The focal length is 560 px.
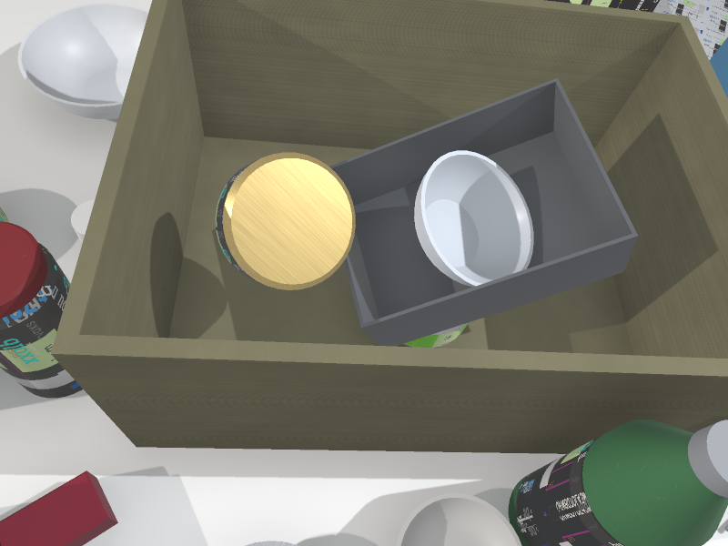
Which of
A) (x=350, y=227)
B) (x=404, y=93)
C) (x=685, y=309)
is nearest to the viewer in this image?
(x=350, y=227)

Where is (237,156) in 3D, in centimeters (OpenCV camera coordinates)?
(-12.0, -11.0, 53.2)

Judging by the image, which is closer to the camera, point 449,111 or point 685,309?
point 685,309

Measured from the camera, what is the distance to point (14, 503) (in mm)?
366

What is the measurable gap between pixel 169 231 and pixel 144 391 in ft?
0.519

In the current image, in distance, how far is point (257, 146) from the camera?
0.541 meters

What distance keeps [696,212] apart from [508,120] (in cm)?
15.2

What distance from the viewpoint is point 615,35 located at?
1.472 feet

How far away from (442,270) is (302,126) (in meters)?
0.236

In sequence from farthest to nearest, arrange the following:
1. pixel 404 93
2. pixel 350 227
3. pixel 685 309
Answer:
pixel 404 93 → pixel 685 309 → pixel 350 227

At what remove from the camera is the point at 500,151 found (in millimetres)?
446

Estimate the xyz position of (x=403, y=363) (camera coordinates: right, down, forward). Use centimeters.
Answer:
(1.9, 4.3, 26.6)

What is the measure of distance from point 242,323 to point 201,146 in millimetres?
186

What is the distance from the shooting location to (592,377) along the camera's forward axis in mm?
283

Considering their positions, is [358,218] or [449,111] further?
[449,111]

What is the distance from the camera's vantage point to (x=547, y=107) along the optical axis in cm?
41.0

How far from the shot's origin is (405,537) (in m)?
0.369

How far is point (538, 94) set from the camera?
393 mm

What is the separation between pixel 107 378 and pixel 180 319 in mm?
169

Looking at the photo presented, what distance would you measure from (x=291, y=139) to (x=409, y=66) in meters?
0.136

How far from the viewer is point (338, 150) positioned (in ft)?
1.808

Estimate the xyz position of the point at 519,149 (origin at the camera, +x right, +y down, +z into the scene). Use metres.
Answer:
(0.121, -0.097, 0.442)
